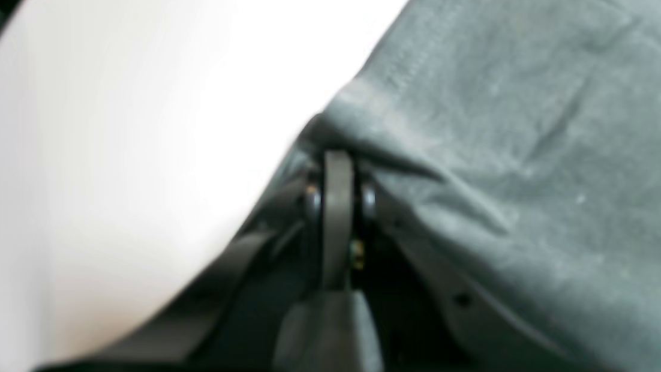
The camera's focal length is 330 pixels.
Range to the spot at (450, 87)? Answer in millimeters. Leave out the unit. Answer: 129
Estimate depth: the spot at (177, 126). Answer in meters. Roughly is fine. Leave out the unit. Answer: 0.13
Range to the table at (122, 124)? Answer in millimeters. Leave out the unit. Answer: 130
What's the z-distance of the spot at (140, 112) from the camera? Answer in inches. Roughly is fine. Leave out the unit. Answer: 5
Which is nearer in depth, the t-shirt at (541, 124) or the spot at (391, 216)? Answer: spot at (391, 216)
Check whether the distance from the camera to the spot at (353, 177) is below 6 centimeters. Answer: nope
